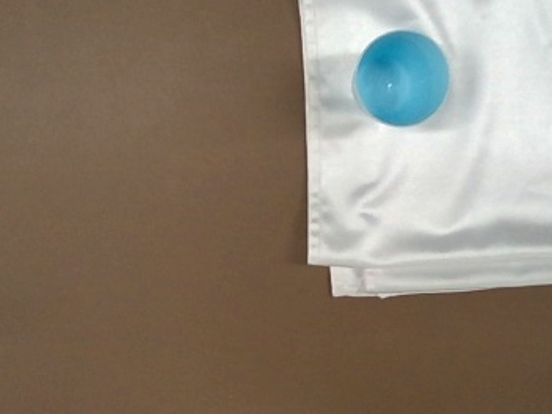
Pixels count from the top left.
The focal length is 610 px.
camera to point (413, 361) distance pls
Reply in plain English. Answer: Point (413, 361) sits about 0.60 m away.
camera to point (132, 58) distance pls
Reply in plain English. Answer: Point (132, 58) sits about 0.57 m away.
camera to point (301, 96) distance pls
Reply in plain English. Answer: Point (301, 96) sits about 0.57 m away.
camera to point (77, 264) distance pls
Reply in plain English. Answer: Point (77, 264) sits about 0.60 m away.
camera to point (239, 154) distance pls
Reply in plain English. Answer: Point (239, 154) sits about 0.58 m away.
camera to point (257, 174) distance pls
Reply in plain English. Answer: Point (257, 174) sits about 0.58 m away.
